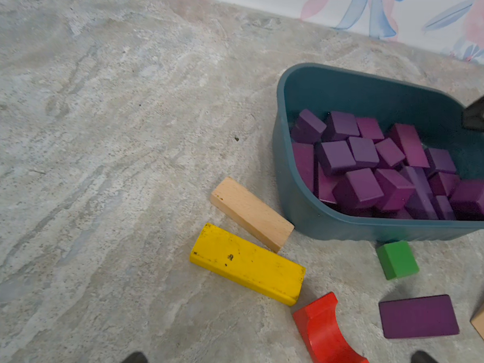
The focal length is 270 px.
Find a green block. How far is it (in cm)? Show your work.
Position in the image: (395, 254)
Edge pixels: (381, 265), (413, 254)
Size in the image = √((413 - 381)² + (265 - 254)²) = 34 px
Actual size ≈ 3.3 cm
Distance from the camera = focal length · actual size / size in the image = 270 · 3.3 / 34 = 26.2 cm
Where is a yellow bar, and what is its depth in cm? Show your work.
Position in the image: (222, 252)
Edge pixels: (196, 241), (300, 289)
Size in the image = √((300 - 196)² + (289 - 241)²) = 115 px
Actual size ≈ 8.8 cm
Distance from the camera = focal length · actual size / size in the image = 270 · 8.8 / 115 = 20.7 cm
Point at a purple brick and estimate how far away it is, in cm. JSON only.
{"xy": [416, 317], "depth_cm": 22.5}
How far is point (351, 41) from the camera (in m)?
0.434
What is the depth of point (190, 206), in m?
0.235
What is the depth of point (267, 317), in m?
0.214
